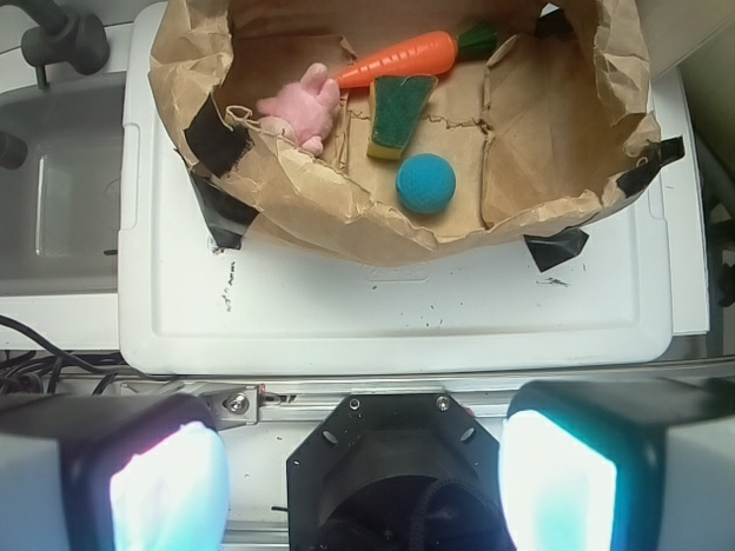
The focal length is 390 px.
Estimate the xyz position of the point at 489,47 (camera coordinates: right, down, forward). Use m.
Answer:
(0.089, -0.165, 0.278)

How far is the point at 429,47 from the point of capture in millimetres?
266

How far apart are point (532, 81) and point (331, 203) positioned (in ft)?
0.722

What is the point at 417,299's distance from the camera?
279 mm

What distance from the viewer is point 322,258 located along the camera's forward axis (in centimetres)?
27.8

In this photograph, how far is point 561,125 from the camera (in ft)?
0.932

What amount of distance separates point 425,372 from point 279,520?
153 millimetres

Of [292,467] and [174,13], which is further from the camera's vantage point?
[292,467]

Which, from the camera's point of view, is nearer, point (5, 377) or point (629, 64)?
point (629, 64)

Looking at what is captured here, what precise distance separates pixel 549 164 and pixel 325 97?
0.552ft

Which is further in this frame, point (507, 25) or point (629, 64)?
point (507, 25)

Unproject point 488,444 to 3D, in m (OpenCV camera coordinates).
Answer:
(0.081, 0.113, 0.259)

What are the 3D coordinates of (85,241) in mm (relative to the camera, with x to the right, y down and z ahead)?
(-227, -27, 293)

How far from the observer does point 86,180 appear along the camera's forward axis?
0.983 ft

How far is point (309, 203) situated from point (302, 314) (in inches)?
5.10

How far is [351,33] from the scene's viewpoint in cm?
28.4

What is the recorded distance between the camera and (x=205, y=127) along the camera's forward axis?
15.9cm

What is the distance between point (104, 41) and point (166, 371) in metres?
0.270

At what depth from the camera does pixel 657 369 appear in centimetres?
28.1

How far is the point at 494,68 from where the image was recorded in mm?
276

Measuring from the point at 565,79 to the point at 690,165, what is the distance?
0.125m
